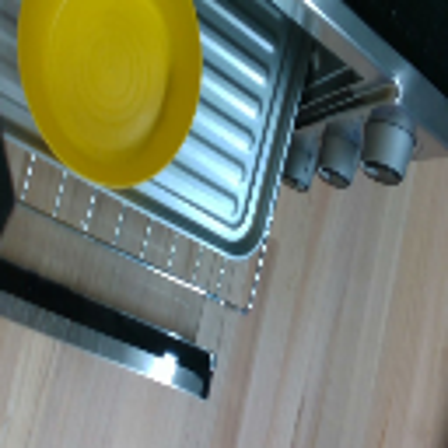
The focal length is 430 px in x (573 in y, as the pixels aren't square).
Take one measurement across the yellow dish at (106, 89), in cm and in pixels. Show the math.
Actual span ≈ 11.3 cm
Edge pixels: (26, 94), (197, 94)
Span in the image = 197 - 26 = 171 px
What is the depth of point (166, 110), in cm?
32.4
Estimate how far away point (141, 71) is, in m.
0.33
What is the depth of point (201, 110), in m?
0.35
